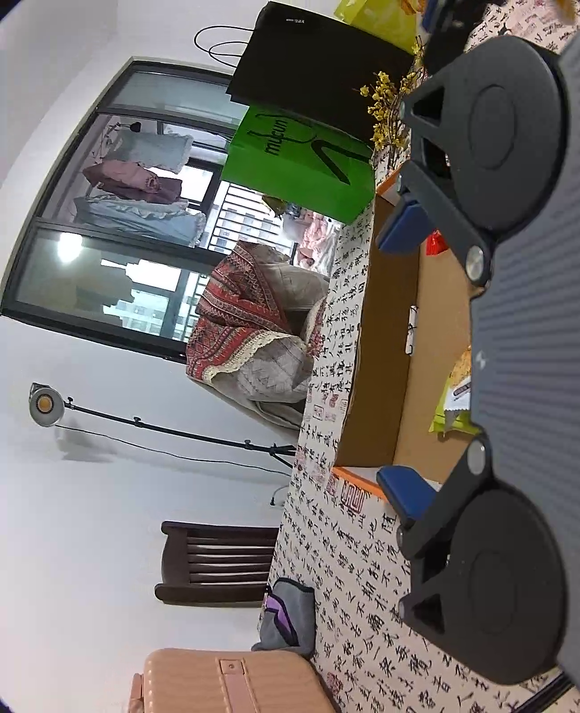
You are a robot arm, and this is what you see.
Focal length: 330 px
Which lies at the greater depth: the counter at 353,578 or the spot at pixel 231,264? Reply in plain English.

Comparing the spot at pixel 231,264 and the counter at 353,578, the more distant object is the spot at pixel 231,264.

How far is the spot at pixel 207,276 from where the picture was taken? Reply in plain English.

The scene depth at the spot at pixel 207,276 is 202.5 centimeters.

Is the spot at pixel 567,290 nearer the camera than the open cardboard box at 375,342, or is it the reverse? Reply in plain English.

Comparing the spot at pixel 567,290 and the open cardboard box at 375,342, the smaller distance from the camera belongs to the spot at pixel 567,290.

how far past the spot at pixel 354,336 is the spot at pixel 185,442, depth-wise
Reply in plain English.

The depth gap between the spot at pixel 354,336 and the farther spot at pixel 185,442 is 110.2 centimeters.

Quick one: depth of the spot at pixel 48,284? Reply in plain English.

The photo places the spot at pixel 48,284 at a depth of 164.6 centimeters.

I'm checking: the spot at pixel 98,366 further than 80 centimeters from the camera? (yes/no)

yes

